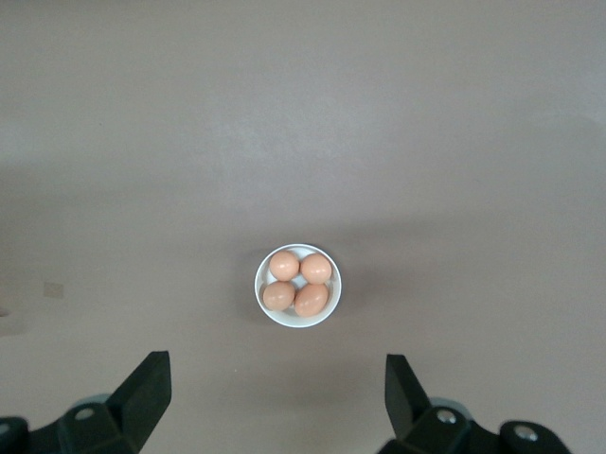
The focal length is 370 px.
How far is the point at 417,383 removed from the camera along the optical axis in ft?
0.408

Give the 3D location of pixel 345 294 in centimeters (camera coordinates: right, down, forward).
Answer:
(6.0, 10.0, 55.4)

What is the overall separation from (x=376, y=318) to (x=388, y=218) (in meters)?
0.155

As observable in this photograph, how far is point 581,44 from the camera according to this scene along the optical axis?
0.507 m

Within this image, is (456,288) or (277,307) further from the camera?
(456,288)

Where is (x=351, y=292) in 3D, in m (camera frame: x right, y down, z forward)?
(0.070, 0.097, 0.554)

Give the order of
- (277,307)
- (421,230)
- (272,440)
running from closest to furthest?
(277,307), (421,230), (272,440)

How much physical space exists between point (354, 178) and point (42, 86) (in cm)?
46.1

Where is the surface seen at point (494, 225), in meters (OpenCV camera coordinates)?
(0.281, -0.004, 0.541)

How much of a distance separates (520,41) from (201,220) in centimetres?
51.8

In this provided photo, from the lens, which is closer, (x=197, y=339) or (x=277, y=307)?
(x=277, y=307)

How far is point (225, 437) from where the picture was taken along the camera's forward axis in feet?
1.923

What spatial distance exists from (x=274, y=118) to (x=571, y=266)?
1.628 ft

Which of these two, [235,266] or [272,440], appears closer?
[235,266]

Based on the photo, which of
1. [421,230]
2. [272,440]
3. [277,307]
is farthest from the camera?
[272,440]

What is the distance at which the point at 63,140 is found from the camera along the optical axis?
1.713 ft

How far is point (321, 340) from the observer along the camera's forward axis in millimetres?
564

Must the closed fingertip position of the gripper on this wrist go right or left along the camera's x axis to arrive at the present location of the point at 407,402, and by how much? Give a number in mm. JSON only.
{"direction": "right", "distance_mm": 43}

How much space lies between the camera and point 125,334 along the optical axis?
562 mm

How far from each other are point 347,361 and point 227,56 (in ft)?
1.589

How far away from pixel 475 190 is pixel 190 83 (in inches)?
17.19

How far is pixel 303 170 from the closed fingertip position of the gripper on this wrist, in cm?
39.2

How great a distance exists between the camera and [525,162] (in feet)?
1.733

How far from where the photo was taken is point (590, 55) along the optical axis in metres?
0.509

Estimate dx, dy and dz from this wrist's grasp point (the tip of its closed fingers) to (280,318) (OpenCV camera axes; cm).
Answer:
(-2.4, 6.8, 35.7)

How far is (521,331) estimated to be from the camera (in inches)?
22.17

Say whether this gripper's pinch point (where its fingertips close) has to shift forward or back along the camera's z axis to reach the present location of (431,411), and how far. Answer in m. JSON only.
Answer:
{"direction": "back", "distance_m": 0.056}
